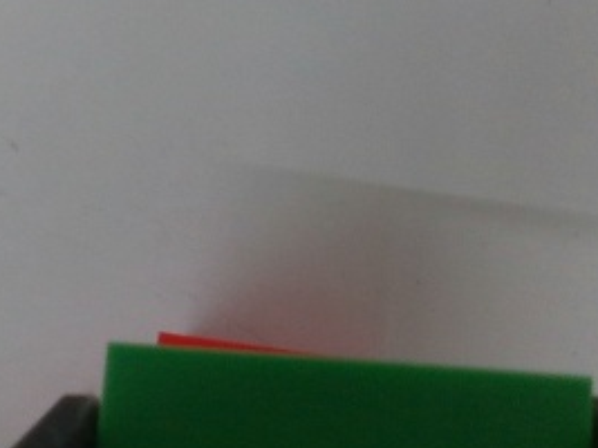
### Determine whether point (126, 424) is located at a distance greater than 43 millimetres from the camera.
yep

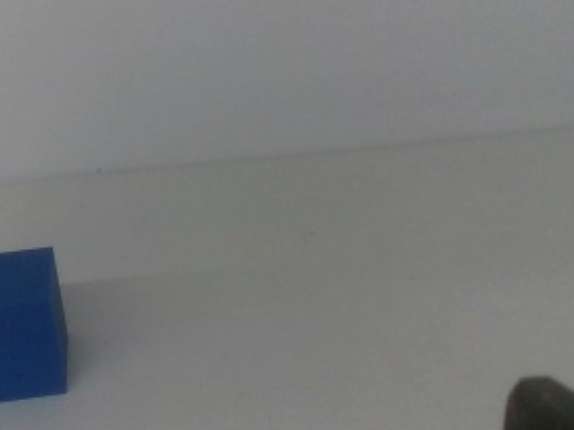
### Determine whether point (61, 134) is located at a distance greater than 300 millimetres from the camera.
yep

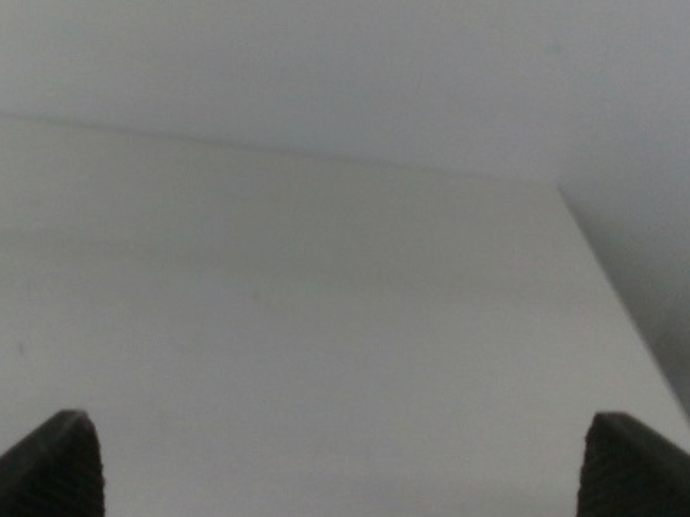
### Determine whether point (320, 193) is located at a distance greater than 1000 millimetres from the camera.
nope

